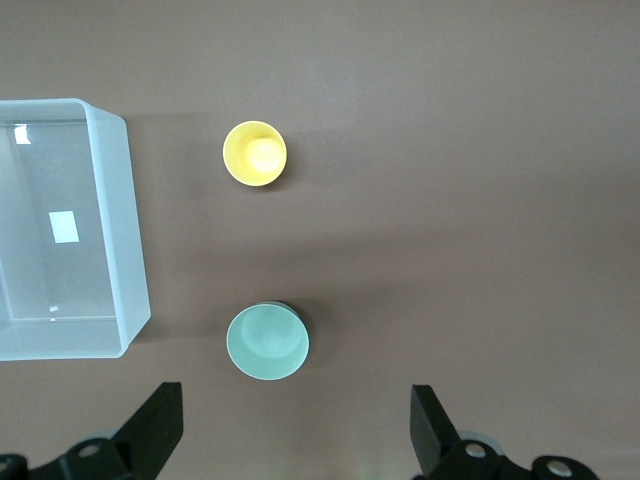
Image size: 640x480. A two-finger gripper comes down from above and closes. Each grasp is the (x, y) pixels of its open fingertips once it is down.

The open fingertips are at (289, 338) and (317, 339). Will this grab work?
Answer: Yes

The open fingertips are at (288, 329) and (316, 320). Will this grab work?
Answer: Yes

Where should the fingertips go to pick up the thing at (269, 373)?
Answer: [[292, 342], [314, 347]]

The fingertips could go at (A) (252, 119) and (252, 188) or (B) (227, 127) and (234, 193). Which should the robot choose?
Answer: A

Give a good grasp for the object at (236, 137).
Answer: [[251, 114], [254, 141]]

